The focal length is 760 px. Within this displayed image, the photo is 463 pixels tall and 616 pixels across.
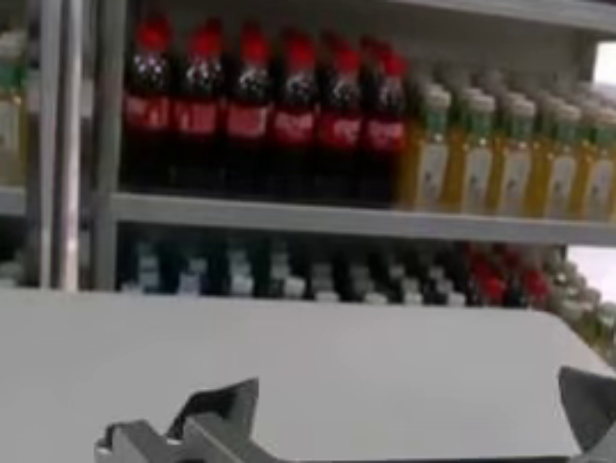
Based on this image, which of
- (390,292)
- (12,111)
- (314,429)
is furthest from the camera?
(390,292)

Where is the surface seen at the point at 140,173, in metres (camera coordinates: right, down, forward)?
(-0.240, -0.085, 1.146)

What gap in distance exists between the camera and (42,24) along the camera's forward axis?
948mm

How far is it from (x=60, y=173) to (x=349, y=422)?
2.134 feet

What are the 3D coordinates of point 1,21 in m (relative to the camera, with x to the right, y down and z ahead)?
(-0.513, -0.354, 1.345)

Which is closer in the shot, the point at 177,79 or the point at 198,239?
the point at 177,79

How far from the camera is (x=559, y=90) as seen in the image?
1297 millimetres

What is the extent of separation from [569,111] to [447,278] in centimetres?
36.3

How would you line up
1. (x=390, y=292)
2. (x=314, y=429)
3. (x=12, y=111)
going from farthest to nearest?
(x=390, y=292) → (x=12, y=111) → (x=314, y=429)

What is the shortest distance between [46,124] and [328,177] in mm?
407

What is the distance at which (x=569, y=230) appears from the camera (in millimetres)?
1210

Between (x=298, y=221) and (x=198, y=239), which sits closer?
(x=298, y=221)

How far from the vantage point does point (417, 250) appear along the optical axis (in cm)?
144.3

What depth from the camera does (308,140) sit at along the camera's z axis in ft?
3.782

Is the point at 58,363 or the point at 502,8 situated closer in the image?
the point at 58,363

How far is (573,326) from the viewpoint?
1.288 metres

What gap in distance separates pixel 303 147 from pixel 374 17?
40.6cm

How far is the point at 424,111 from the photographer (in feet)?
3.816

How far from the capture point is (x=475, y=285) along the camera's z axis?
1.298 meters

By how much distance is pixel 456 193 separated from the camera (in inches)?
47.23

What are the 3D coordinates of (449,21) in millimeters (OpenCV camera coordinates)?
(276, -405, 1447)

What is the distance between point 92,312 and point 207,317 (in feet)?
0.272

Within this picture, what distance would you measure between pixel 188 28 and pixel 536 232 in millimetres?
706
